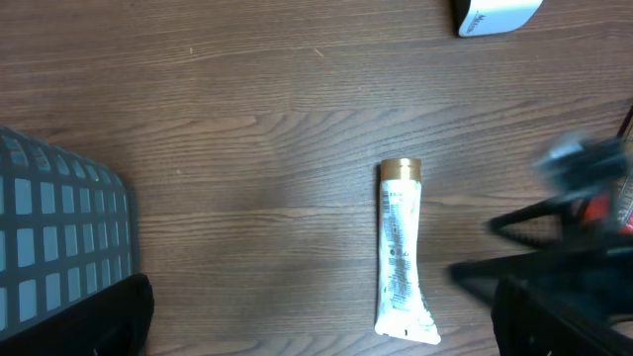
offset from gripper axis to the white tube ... Right 10.0 centimeters, down 23.2 centimeters
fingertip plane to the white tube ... 18.4 centimeters
